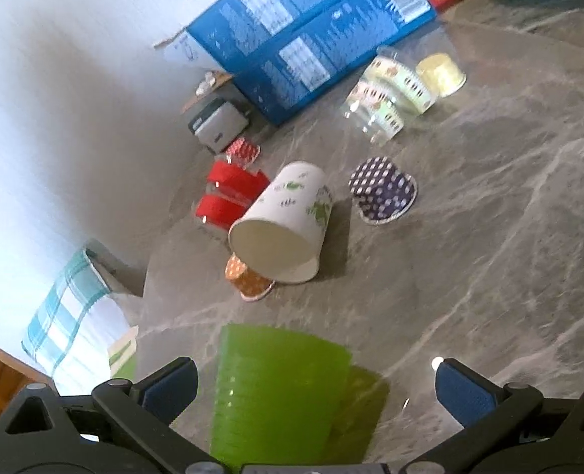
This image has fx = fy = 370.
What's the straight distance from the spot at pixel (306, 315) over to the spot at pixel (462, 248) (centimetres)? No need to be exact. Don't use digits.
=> Twelve centimetres
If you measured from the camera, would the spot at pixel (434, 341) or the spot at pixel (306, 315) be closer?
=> The spot at pixel (434, 341)
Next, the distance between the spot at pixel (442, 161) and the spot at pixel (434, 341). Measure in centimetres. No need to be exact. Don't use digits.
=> Fifteen centimetres
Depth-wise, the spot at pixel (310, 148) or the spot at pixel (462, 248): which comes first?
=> The spot at pixel (462, 248)
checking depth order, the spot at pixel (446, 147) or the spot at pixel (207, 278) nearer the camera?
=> The spot at pixel (446, 147)
